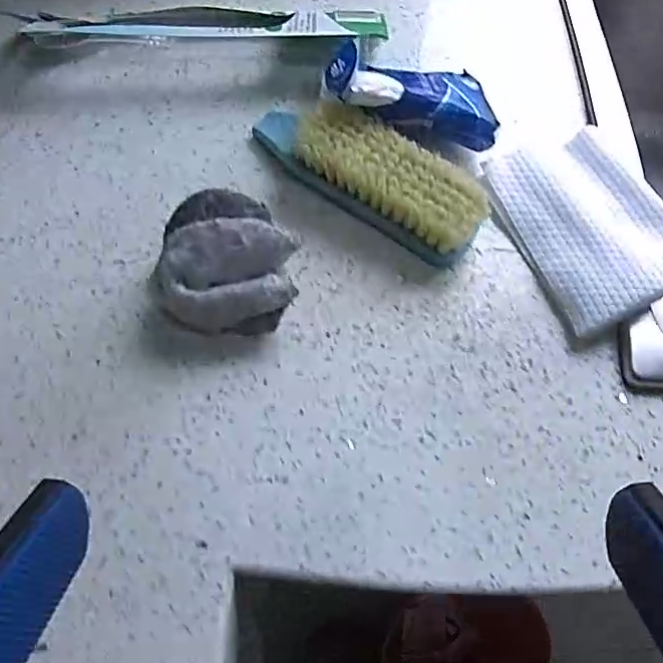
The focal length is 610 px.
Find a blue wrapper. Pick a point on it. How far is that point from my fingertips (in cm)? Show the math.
Where the fingertips would meet: pixel (340, 464), depth ~ 13.1 cm
Blue wrapper: pixel (435, 103), depth ~ 26.1 cm
Forward = object depth - fingertip depth = 26.1 - 13.1 = 13.0 cm
Right of the fingertips ~ 4.2 cm
Down from the fingertips ~ -12.4 cm
Distance = sqrt(forward**2 + right**2 + down**2) = sqrt(13.0**2 + 4.2**2 + (-12.4)**2) = 18.4 cm
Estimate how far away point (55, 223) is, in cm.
26.3
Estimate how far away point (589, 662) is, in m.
0.859
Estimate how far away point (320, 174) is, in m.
0.268
